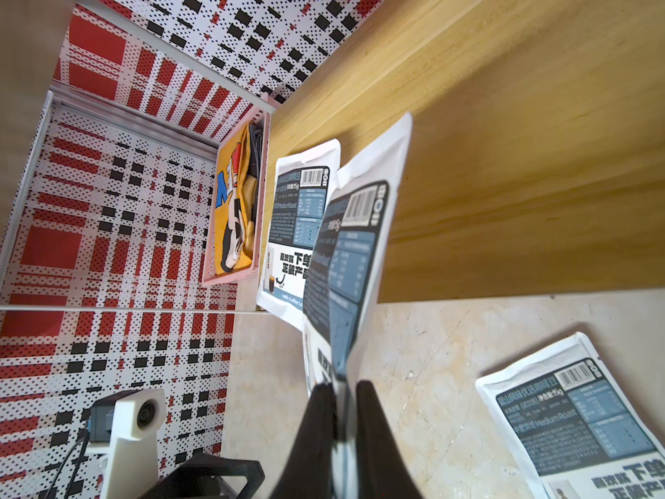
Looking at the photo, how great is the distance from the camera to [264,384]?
0.539m

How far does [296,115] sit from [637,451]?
13.72 inches

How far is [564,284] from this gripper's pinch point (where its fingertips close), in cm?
9.2

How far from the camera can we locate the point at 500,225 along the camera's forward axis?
0.401 ft

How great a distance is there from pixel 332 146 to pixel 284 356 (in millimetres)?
400

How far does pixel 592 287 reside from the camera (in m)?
0.096

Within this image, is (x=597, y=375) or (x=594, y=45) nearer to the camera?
(x=594, y=45)

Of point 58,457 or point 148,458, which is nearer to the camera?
point 148,458

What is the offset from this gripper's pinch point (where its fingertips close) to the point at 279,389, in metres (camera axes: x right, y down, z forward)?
(-0.095, 0.180, 0.403)

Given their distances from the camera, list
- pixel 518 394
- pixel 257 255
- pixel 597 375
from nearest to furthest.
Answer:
pixel 597 375 → pixel 518 394 → pixel 257 255

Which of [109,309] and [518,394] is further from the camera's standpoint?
[109,309]

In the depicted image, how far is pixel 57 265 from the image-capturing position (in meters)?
0.546

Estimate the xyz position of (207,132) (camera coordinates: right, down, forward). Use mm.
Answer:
(-323, -283, 727)

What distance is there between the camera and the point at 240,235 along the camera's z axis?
1.730ft

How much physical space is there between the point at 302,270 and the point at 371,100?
12.4 centimetres

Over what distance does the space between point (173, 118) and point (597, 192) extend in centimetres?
79.6

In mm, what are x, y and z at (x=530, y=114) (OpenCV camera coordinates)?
(87, -56, 120)

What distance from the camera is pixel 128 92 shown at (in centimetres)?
59.4

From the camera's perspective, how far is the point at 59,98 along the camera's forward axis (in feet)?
1.845

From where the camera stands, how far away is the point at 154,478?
9.76 inches

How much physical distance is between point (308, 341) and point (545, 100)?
0.467 feet

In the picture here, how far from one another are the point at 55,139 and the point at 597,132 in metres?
0.820

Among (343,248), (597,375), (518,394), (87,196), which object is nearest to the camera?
(343,248)

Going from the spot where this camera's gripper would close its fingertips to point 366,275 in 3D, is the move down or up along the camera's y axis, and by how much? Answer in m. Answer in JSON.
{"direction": "up", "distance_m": 0.041}

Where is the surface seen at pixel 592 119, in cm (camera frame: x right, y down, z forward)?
(10.0, -4.6, 10.3)

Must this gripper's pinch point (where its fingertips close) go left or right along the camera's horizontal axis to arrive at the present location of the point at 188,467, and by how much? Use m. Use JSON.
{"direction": "left", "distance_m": 0.133}

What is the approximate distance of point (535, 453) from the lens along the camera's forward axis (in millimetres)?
216
